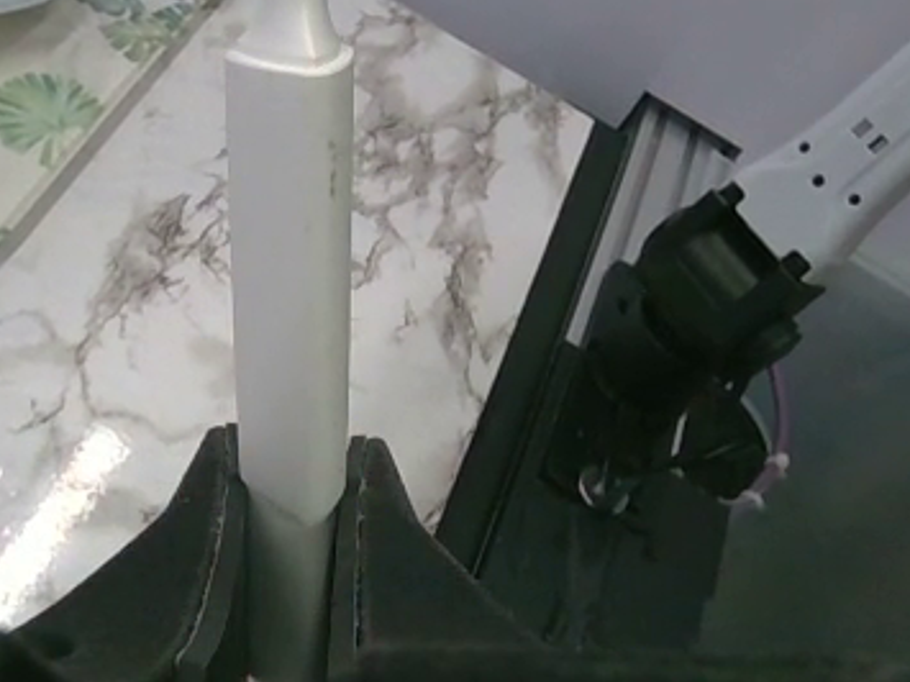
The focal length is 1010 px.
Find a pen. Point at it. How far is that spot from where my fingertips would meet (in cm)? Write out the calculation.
Where the fingertips would meet: at (307, 457), depth ~ 14.9 cm
Pen: at (288, 214), depth ~ 9.8 cm
Forward = object depth - fingertip depth = 9.8 - 14.9 = -5.1 cm
Right of the fingertips ~ 0.0 cm
Down from the fingertips ~ -3.0 cm
Straight-line distance = sqrt(forward**2 + right**2 + down**2) = sqrt((-5.1)**2 + 0.0**2 + (-3.0)**2) = 5.9 cm
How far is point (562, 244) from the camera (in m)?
0.679
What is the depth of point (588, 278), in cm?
66.8
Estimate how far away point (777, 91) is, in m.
0.775
